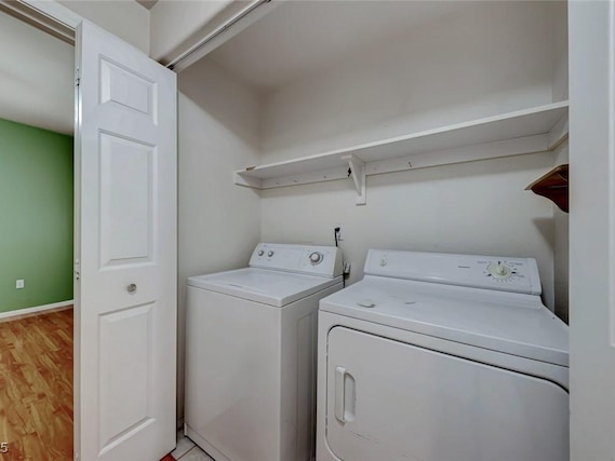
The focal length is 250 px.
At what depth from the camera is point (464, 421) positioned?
2.58 feet

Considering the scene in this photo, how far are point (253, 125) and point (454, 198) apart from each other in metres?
1.62

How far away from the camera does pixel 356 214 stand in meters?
1.74

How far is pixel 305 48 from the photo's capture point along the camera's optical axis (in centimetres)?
168

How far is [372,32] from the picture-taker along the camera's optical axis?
1.58 m

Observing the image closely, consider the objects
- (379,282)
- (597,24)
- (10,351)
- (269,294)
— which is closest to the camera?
(597,24)

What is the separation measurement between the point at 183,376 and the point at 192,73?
1946 mm

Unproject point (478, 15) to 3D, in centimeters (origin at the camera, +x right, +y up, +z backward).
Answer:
(90, 114, -139)

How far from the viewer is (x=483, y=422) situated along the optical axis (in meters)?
0.76

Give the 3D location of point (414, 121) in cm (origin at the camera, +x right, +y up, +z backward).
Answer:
(64, 66, -156)

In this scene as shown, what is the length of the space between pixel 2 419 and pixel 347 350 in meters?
2.27

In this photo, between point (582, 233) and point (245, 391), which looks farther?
point (245, 391)

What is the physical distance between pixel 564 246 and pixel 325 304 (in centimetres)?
102

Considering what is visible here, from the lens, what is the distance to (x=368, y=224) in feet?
5.56

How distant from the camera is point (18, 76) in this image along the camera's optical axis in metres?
1.99

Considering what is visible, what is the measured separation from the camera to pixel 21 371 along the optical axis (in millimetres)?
1960

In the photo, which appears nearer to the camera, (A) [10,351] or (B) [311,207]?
(B) [311,207]

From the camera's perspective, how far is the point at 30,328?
282 cm

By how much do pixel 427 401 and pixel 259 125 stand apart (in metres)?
2.17

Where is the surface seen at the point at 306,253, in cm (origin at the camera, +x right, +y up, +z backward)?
(-2, -15, -170)

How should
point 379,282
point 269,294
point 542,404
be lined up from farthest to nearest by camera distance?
point 379,282, point 269,294, point 542,404

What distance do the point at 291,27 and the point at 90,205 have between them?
1.48m

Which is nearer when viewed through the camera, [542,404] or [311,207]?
[542,404]
